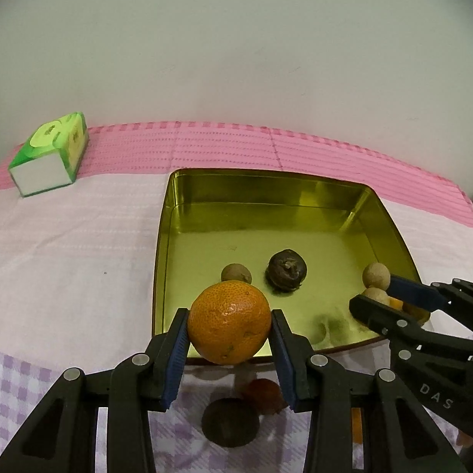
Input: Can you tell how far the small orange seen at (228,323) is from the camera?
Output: ~0.097 meters
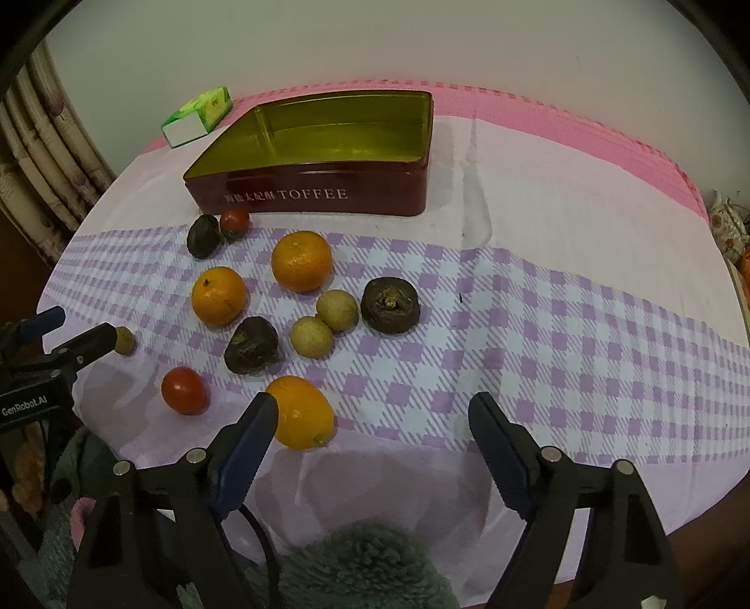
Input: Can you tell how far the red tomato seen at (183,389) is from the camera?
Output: ~0.148 meters
